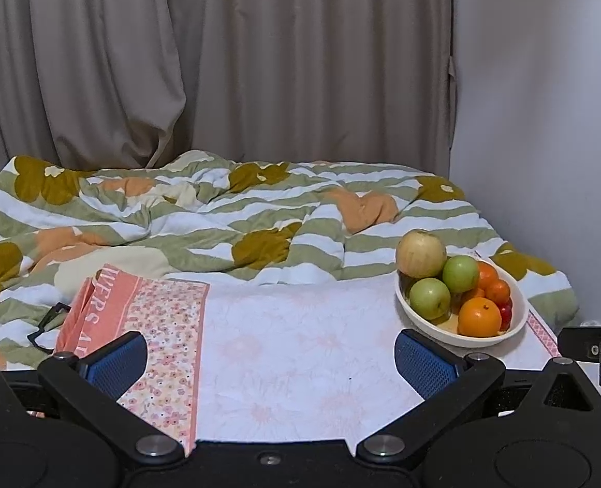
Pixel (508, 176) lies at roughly 3.8 feet from the camera.
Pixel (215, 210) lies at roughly 3.7 feet from the camera.
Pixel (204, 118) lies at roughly 4.7 feet from the camera.
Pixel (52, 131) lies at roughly 4.1 feet from the camera.
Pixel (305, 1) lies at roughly 4.1 feet from the camera.
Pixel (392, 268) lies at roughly 3.0 feet from the camera.
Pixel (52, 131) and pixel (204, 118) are 2.0 feet apart.
